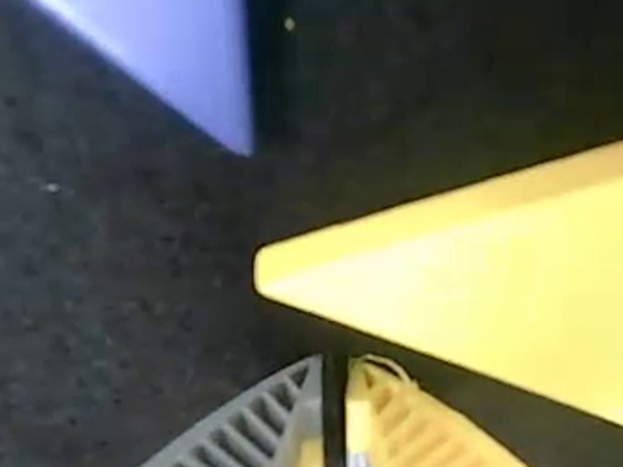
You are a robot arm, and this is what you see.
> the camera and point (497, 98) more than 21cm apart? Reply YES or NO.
NO
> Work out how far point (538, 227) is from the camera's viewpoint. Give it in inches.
3.7
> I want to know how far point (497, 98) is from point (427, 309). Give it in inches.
1.1
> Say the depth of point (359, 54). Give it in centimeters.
8.4
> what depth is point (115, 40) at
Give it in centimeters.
8.1
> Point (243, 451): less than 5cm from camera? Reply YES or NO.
NO
